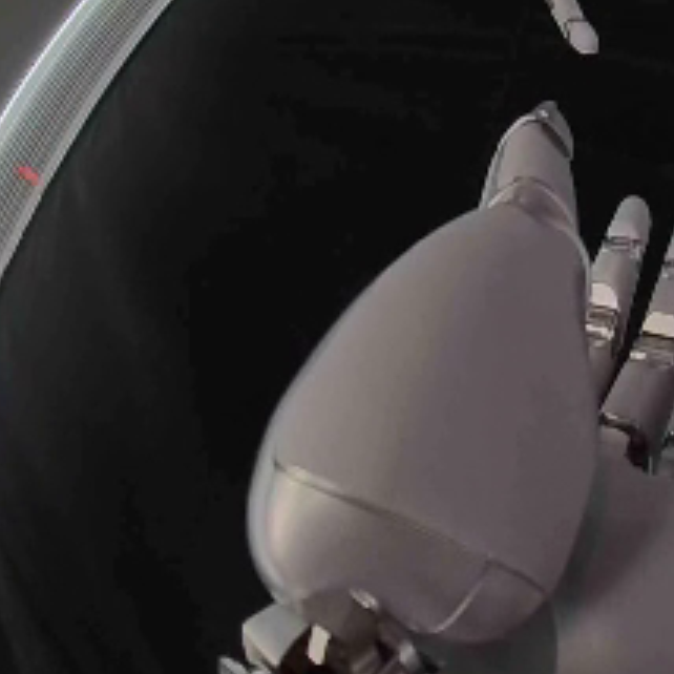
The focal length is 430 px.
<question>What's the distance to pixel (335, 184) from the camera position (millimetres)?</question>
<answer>Approximately 648 mm.</answer>
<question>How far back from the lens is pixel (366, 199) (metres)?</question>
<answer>The camera is 0.625 m from pixel (366, 199).</answer>
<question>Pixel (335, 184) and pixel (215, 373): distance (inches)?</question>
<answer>The distance is about 11.3 in.</answer>
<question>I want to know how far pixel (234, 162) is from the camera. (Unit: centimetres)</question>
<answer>It's 72.0 cm away.</answer>
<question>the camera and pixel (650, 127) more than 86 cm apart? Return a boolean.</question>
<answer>false</answer>
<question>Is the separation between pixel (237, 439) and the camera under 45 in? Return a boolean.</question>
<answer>true</answer>
